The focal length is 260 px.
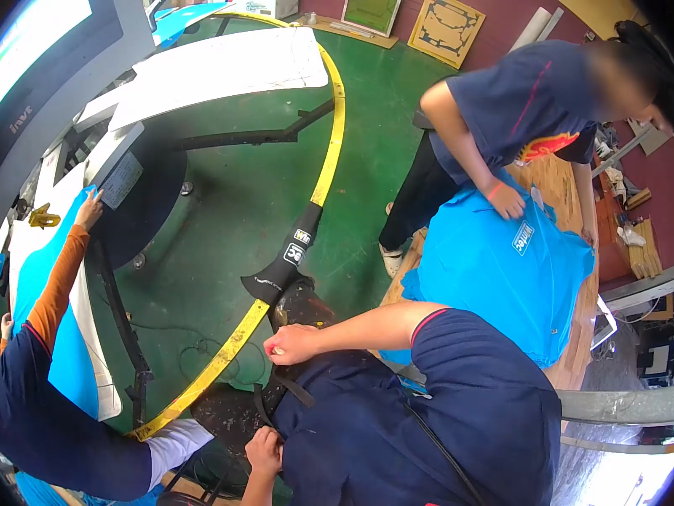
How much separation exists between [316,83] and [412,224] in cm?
63.3

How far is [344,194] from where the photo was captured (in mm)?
1578

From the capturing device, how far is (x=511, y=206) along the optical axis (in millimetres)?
548

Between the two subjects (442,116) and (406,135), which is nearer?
(442,116)

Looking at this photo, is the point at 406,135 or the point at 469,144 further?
the point at 406,135

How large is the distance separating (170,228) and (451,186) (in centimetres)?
148.6

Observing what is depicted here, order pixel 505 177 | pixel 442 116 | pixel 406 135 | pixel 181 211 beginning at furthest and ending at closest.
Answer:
pixel 406 135, pixel 181 211, pixel 505 177, pixel 442 116

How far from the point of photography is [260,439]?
0.422m

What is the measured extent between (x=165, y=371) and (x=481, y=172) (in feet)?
5.551

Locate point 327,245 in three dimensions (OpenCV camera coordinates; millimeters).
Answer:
(-54, -43, 1433)

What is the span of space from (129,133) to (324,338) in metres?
1.002

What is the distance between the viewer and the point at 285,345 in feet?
1.693

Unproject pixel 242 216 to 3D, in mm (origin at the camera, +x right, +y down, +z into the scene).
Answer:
(-550, -218, 1427)

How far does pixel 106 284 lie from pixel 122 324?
200 mm

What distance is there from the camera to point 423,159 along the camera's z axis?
0.729 metres

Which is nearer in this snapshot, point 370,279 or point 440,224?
point 440,224

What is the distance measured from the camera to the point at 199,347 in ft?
3.781

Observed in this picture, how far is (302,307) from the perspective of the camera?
0.637 m

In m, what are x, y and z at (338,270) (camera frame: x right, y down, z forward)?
(0.006, 0.094, 1.410)

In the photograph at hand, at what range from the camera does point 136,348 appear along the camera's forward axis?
749 mm

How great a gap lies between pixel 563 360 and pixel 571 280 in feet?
0.965

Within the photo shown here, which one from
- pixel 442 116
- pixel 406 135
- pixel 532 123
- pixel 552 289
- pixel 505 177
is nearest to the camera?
pixel 532 123

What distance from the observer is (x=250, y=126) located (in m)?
1.721
